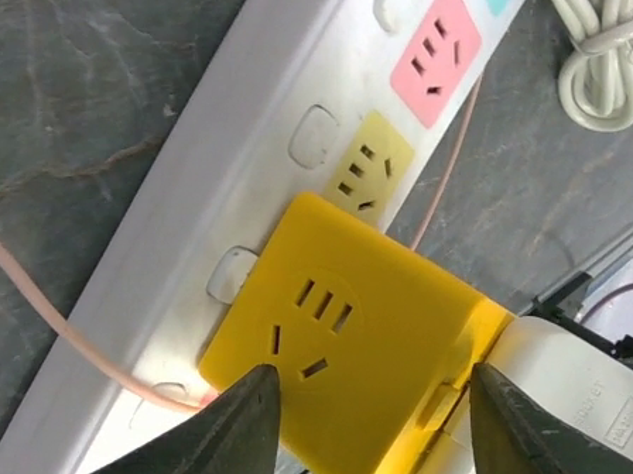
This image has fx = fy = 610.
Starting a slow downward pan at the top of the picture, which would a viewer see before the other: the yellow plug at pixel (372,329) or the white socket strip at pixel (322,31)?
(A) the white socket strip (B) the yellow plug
(A)
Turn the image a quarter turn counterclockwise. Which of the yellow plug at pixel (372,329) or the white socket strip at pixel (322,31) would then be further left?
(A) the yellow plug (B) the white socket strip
(B)
